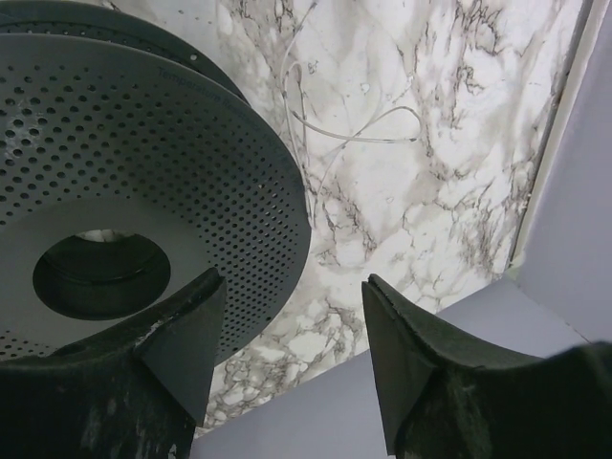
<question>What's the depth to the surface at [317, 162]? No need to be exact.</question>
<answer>Close to 0.26 m.</answer>
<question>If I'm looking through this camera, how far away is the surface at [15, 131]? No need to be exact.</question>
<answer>Around 0.12 m.</answer>
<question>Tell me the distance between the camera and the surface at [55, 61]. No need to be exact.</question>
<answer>Around 0.11 m.</answer>
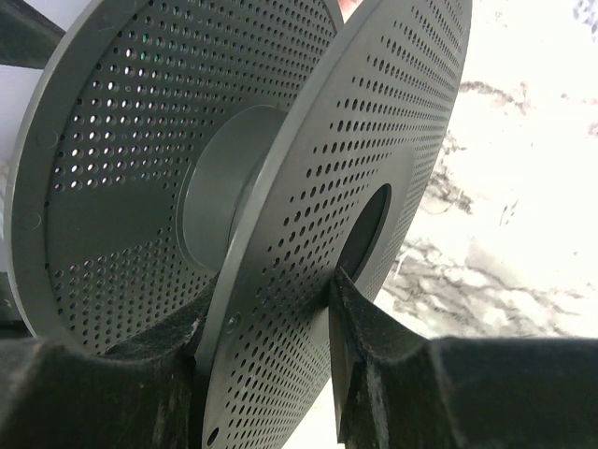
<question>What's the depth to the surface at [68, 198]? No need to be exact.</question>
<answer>Close to 0.11 m.</answer>
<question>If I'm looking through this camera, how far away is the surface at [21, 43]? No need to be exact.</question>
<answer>Around 0.14 m.</answer>
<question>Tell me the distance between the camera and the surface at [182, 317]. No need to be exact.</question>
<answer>Around 0.09 m.</answer>
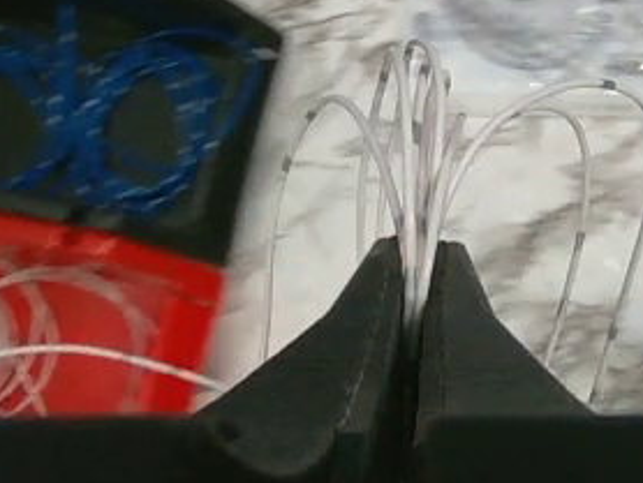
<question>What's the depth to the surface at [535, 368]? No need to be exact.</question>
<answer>Close to 0.09 m.</answer>
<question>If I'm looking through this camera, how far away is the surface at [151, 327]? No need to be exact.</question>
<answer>Around 0.46 m.</answer>
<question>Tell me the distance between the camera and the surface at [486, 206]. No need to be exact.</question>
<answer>Around 0.46 m.</answer>
